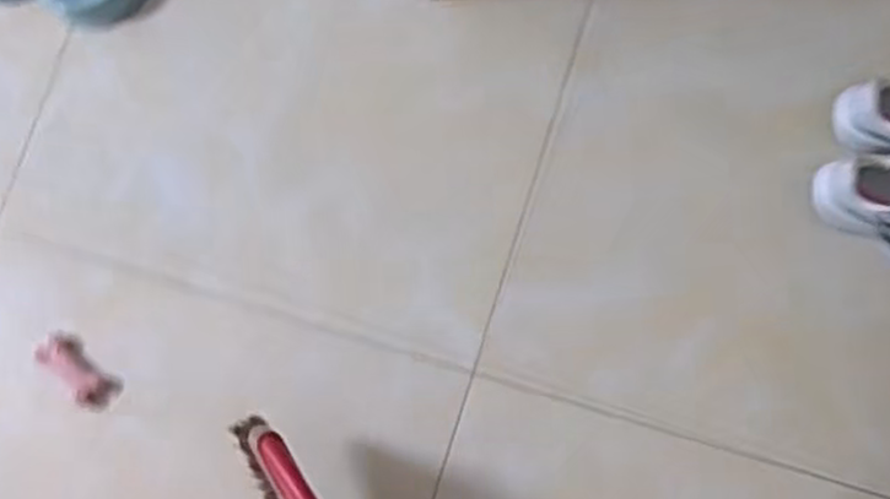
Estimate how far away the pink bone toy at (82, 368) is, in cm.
138.2
